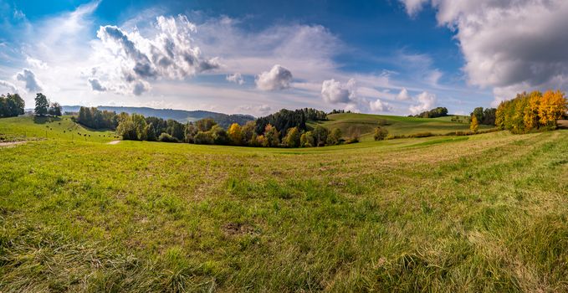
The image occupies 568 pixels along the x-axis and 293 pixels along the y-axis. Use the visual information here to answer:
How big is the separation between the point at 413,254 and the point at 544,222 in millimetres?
2669

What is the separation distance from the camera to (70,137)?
225 feet

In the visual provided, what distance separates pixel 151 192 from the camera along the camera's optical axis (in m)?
9.62

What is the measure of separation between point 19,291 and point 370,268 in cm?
480

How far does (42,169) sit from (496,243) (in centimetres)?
1702

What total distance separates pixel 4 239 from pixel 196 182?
7.89 meters

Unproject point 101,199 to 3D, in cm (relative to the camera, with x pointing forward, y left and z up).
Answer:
(825, 651, -190)

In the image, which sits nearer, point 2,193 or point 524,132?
point 2,193

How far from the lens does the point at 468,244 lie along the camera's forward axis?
13.2 feet

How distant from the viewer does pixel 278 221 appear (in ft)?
23.4

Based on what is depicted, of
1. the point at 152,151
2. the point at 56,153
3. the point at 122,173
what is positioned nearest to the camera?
the point at 122,173

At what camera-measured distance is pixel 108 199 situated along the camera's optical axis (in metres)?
8.35

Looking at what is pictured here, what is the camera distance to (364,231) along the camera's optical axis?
589cm

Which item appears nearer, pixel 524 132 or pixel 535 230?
pixel 535 230

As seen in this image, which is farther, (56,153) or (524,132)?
(524,132)

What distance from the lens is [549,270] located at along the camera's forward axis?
10.4 ft

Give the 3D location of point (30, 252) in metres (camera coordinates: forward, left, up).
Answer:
(3.78, 4.14, -1.73)

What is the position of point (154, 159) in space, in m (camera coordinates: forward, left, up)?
(18.33, 10.28, -1.03)

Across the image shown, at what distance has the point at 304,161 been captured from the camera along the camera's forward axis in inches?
953

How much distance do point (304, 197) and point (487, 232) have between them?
5993 mm

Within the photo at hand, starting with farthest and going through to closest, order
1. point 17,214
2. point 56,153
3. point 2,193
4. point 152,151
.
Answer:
1. point 152,151
2. point 56,153
3. point 2,193
4. point 17,214

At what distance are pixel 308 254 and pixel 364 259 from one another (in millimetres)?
1120

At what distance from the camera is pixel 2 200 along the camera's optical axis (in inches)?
282
